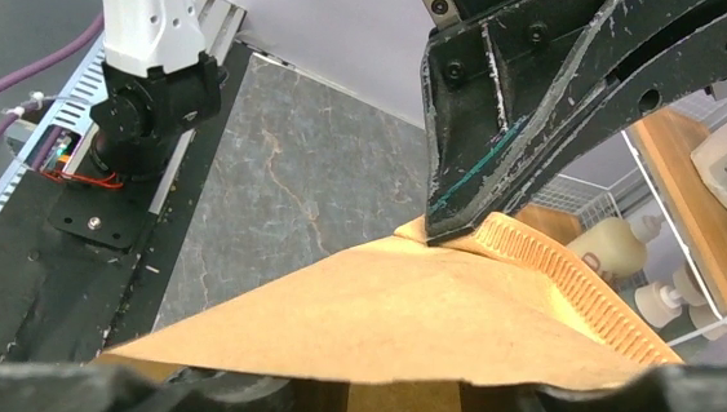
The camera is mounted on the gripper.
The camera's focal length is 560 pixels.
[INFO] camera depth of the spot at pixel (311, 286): 10.4 centimeters
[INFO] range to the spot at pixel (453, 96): 18.9 centimeters
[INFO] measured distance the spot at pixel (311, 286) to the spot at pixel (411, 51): 73.7 centimeters
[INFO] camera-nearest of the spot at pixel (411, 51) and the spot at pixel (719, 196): the spot at pixel (719, 196)
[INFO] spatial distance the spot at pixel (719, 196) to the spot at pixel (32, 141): 69.7 centimeters
